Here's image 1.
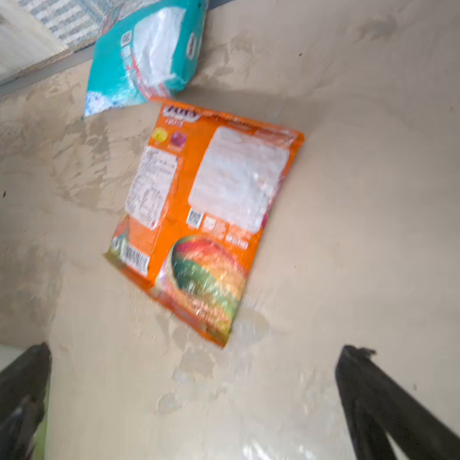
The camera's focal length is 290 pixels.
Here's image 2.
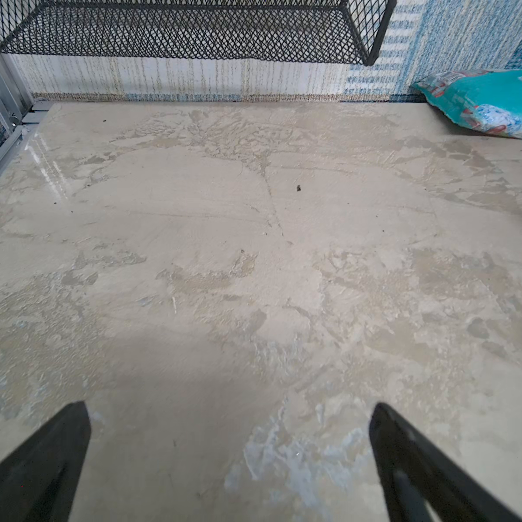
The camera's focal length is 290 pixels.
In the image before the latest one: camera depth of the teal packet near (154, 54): 26.9 centimetres
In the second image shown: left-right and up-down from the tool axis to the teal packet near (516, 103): Right by 28.3 centimetres; up by 8.2 centimetres
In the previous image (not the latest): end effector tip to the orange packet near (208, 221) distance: 13.0 centimetres
